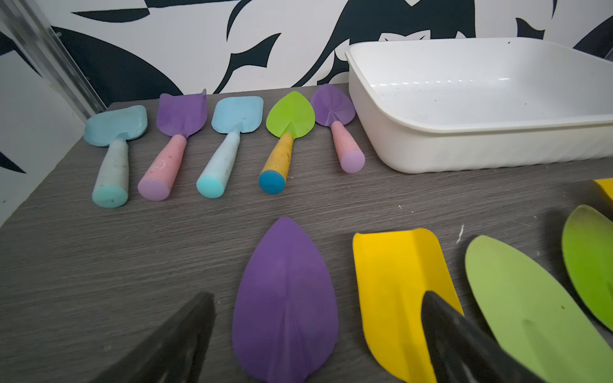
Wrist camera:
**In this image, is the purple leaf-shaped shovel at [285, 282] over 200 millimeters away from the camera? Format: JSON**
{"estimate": false}

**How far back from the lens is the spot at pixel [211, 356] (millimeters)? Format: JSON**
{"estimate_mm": 137}

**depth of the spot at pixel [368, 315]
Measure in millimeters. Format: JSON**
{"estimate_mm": 141}

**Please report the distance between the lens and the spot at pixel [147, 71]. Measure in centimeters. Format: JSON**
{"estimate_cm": 37.2}

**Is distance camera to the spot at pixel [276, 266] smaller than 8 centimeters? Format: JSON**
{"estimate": false}

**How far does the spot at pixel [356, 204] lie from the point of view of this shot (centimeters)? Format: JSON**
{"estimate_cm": 22.2}

